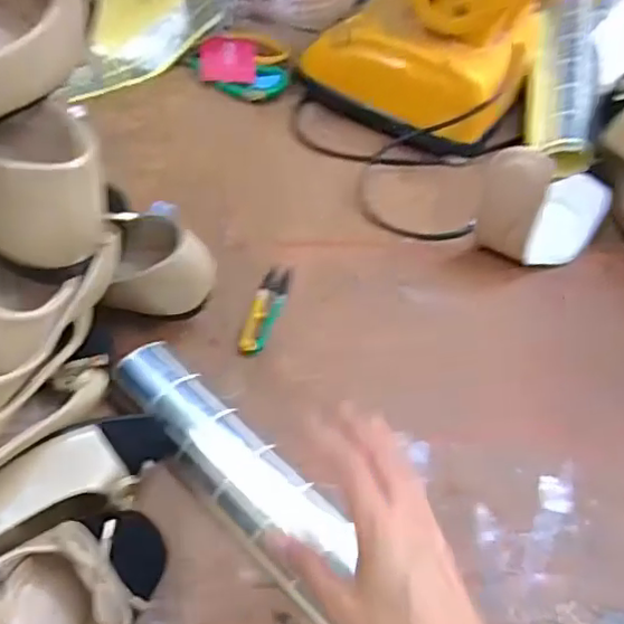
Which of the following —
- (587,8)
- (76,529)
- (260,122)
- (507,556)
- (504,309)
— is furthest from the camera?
(587,8)

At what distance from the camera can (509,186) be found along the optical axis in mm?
615

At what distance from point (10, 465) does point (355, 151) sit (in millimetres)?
482

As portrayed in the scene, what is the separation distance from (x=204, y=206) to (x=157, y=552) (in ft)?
1.13

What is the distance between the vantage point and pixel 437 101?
716 mm

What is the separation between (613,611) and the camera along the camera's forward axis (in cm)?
48.5

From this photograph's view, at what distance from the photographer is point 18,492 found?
37.6 cm

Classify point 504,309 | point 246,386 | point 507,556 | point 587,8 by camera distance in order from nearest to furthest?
1. point 507,556
2. point 246,386
3. point 504,309
4. point 587,8

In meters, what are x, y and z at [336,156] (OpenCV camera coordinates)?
(0.016, -0.148, 0.729)

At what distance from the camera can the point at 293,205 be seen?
673 millimetres

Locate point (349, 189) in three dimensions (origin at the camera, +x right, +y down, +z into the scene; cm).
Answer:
(2.9, -11.0, 69.8)

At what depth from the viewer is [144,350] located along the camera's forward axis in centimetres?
51.0

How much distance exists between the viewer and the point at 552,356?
0.61m

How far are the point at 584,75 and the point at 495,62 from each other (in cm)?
12.1

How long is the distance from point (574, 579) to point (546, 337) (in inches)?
8.42

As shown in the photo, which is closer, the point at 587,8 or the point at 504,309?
the point at 504,309

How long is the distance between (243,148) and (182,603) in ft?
1.52

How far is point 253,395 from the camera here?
547 millimetres

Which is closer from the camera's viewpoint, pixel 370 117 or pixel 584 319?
pixel 584 319

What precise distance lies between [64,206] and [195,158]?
360 millimetres

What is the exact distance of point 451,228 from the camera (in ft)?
2.31

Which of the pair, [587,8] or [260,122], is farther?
[587,8]

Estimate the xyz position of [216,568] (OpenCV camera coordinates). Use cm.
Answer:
(-6.6, 17.7, 43.2)
